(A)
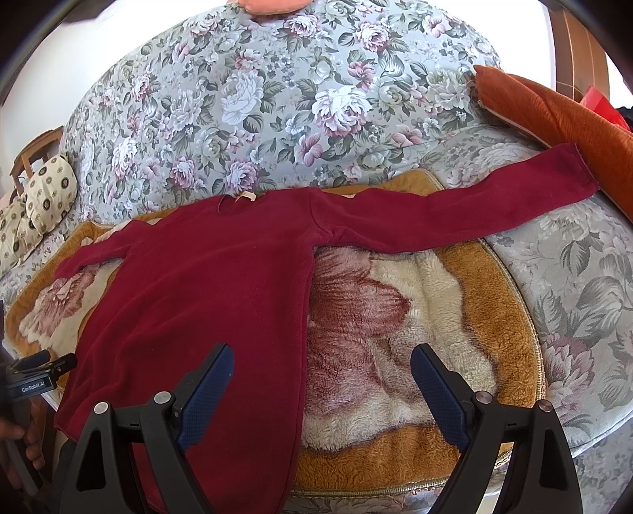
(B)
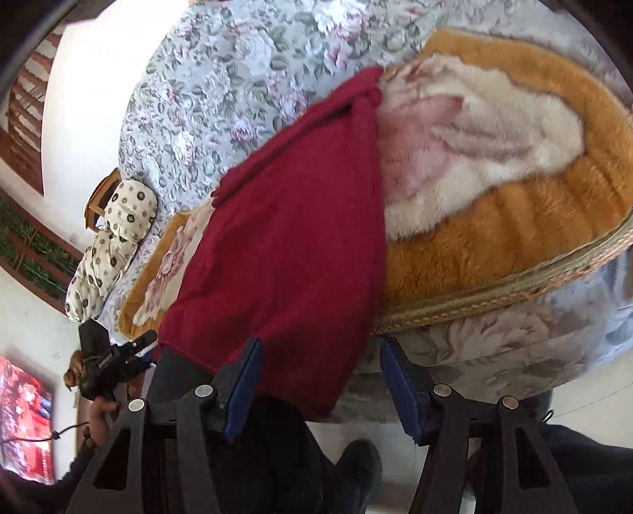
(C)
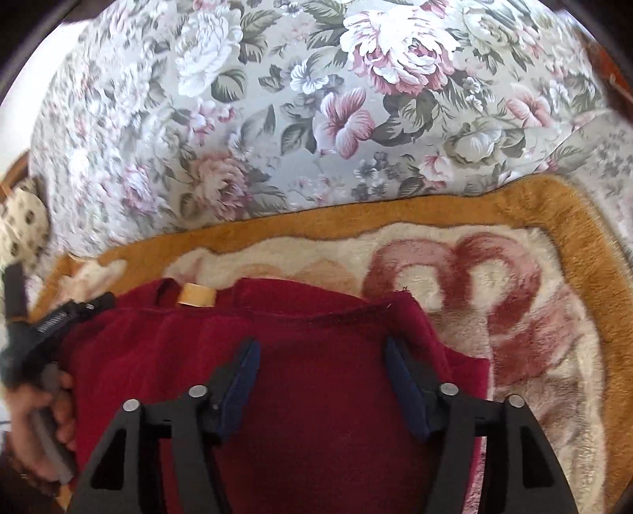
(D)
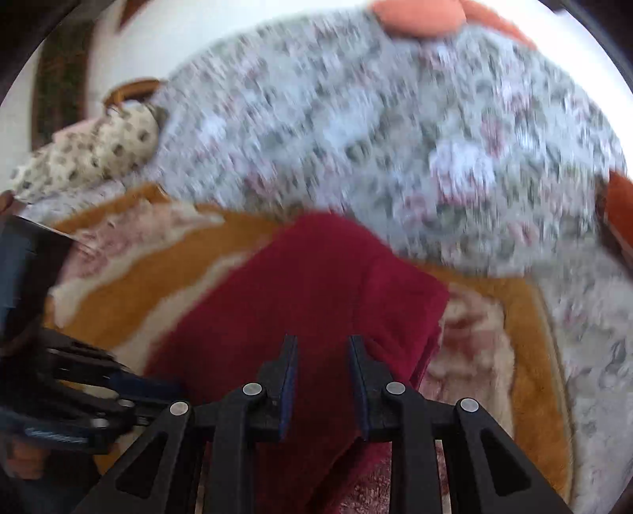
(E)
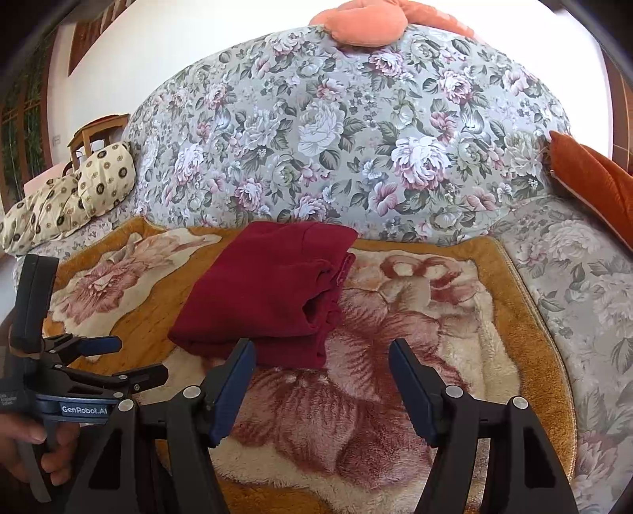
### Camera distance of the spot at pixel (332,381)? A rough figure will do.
22 cm

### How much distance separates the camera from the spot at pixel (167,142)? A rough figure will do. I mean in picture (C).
23 cm

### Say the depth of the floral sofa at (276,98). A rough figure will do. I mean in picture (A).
41 cm

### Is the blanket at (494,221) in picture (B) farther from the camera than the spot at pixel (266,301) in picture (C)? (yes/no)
No

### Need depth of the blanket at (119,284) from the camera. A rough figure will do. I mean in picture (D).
27 cm

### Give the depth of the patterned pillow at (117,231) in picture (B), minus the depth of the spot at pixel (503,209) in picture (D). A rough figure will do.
33 cm

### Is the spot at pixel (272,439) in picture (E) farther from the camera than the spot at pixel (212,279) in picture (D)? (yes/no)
No

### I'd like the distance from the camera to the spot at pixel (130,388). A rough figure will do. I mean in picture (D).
10 cm

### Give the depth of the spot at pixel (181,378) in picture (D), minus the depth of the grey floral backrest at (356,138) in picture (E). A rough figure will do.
-31 cm

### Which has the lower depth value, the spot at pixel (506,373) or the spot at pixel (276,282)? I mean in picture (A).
The spot at pixel (506,373)

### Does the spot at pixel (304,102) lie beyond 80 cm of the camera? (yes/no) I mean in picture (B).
No

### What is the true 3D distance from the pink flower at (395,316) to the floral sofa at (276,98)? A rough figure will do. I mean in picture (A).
49 cm

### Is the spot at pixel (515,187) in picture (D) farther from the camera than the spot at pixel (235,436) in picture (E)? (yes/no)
Yes

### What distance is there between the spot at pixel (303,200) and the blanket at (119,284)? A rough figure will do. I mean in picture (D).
35 cm

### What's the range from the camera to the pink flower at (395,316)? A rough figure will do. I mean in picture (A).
22 cm

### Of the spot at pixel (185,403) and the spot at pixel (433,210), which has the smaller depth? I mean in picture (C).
The spot at pixel (185,403)

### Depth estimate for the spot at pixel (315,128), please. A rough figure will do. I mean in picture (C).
20 cm

